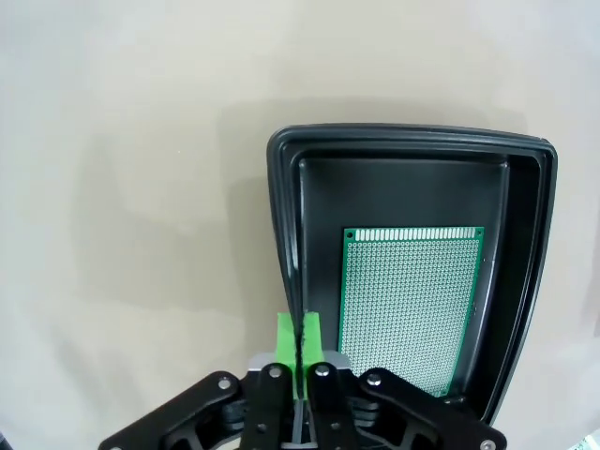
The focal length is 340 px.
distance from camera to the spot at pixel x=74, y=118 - 14 centimetres
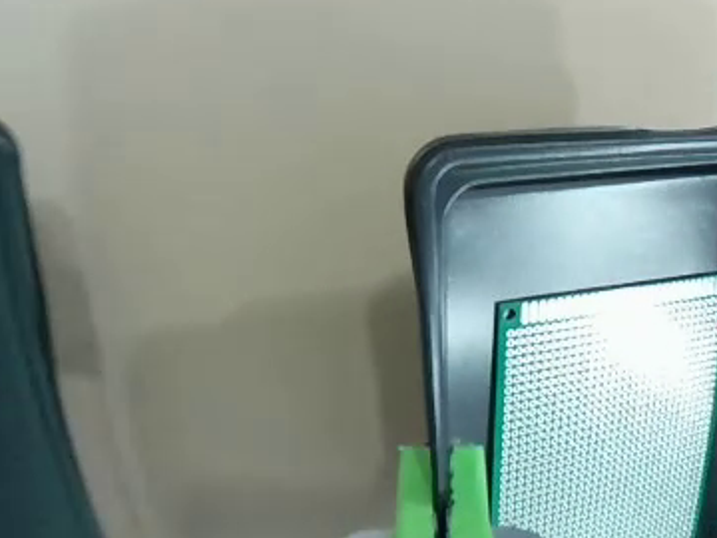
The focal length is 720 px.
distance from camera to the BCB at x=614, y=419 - 17 centimetres
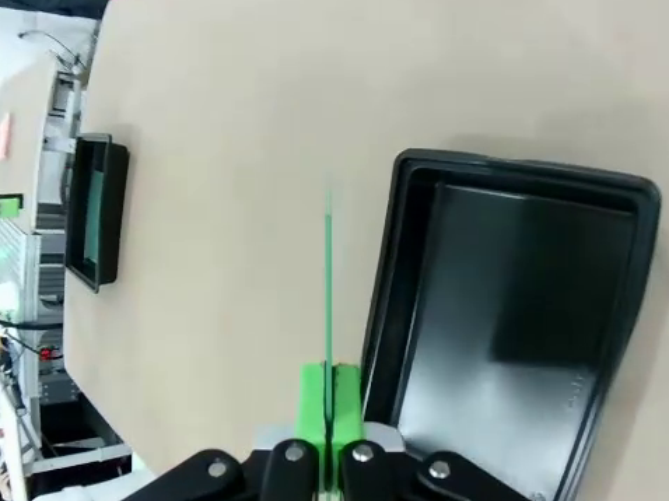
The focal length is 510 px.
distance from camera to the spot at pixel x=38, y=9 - 222 centimetres
